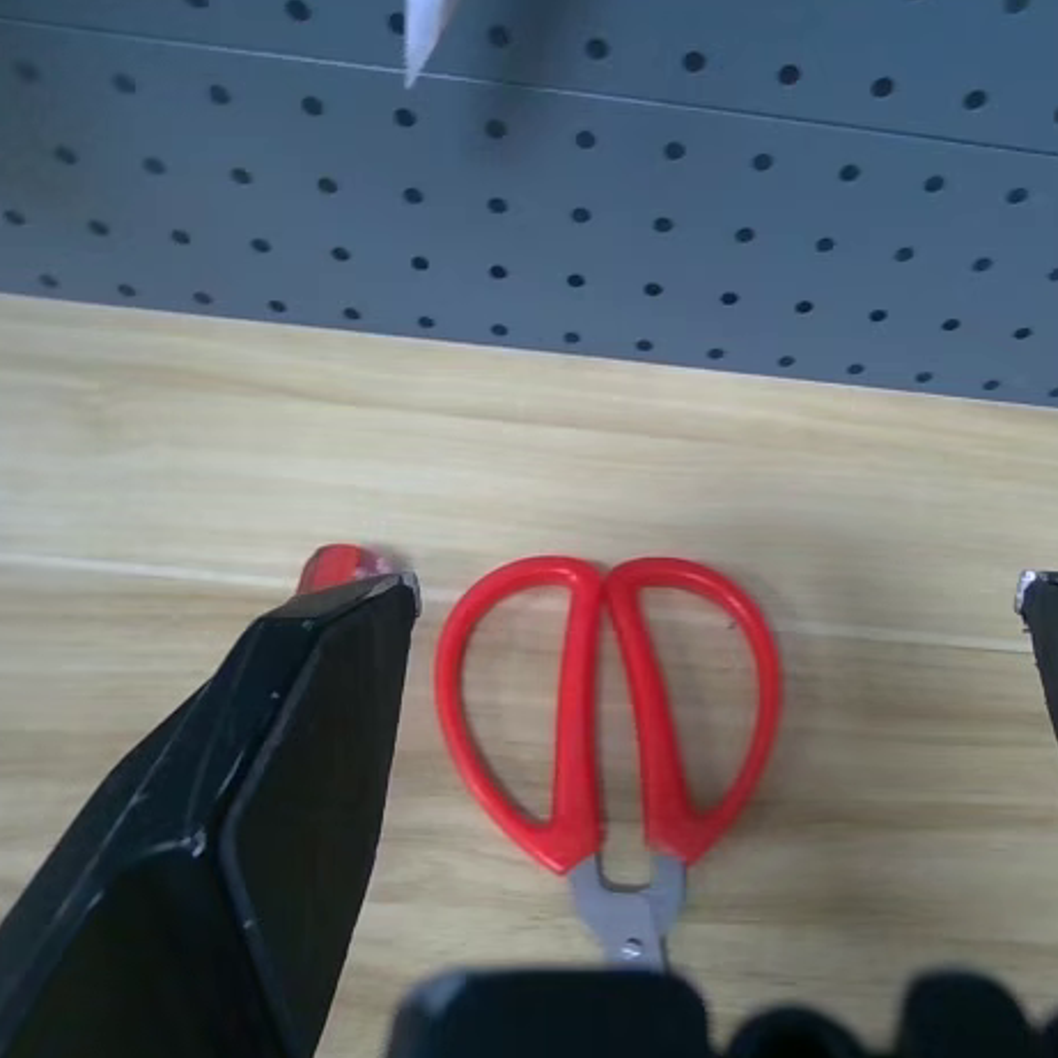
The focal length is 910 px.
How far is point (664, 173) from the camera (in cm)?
24.8
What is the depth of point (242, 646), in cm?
7.7
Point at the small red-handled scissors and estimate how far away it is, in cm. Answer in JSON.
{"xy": [632, 921], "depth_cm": 19.8}
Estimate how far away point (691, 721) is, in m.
0.229
